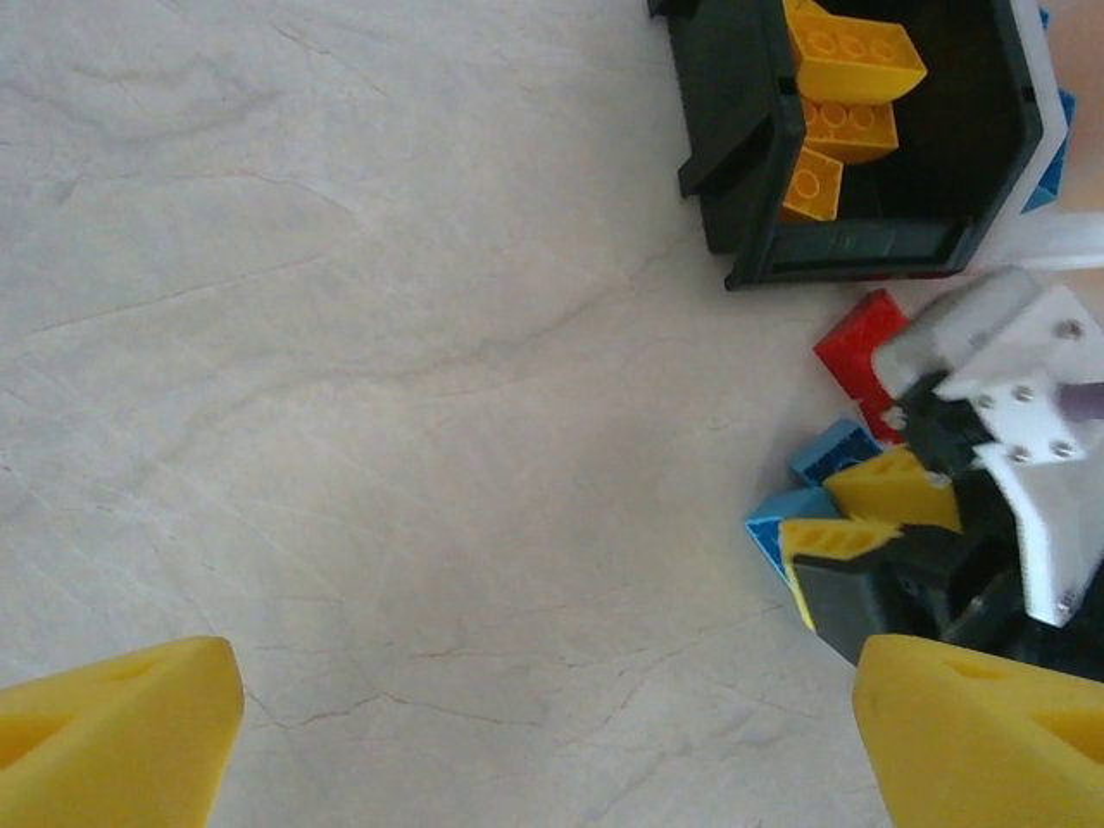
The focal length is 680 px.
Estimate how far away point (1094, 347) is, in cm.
16.4
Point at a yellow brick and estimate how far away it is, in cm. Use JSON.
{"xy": [853, 61], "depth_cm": 29.1}
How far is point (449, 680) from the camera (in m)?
0.25
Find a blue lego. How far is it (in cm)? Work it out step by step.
Pixel: (846, 447)
Edges: (794, 470), (868, 432)
Span in pixels = sqrt((868 - 794)**2 + (470 - 432)**2) = 83 px
Actual span ~ 3.6 cm
Depth = focal length * actual span / span in pixels = 680 * 3.6 / 83 = 29.5 cm
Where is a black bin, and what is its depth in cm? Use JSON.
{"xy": [918, 207], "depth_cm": 31.3}
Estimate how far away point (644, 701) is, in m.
0.27
